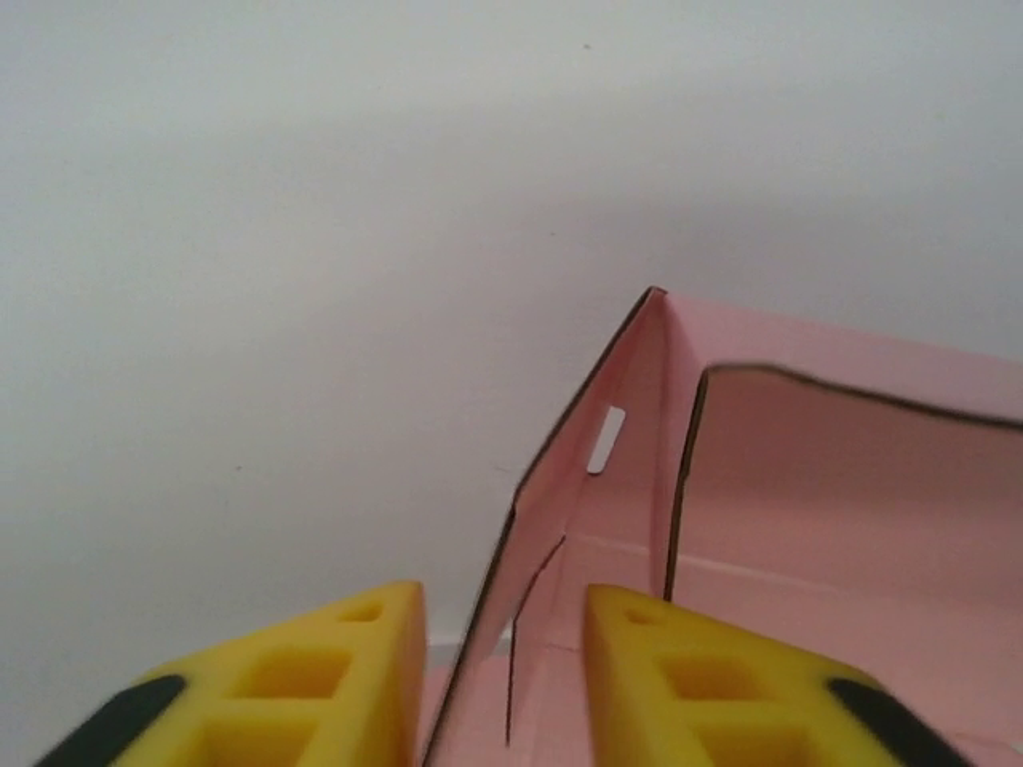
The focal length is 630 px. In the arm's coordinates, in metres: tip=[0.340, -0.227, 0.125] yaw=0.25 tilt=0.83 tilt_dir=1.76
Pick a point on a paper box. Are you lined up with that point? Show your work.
Paper box: pixel (808, 483)
Where the gripper would land if lowered straight down: (496, 620)
Gap right in the image ≈ 0.099 m
Gap up in the image ≈ 0.042 m
Image right, in the arm's axes = (cos(yaw), sin(yaw)) = (cos(0.25), sin(0.25)) = (0.969, 0.247)
Image up, in the arm's axes = (-sin(yaw), cos(yaw)) = (-0.247, 0.969)
Move = gap right × image right + gap up × image up = 0.099 × (0.969, 0.247) + 0.042 × (-0.247, 0.969) = (0.086, 0.065) m
New position = tip + move = (0.340, -0.227) + (0.086, 0.065) = (0.426, -0.162) m
Length of the move = √(0.086² + 0.065²) = 0.108 m
Lined up (within 0.02 m)? 0.108 ≥ 0.02, so no
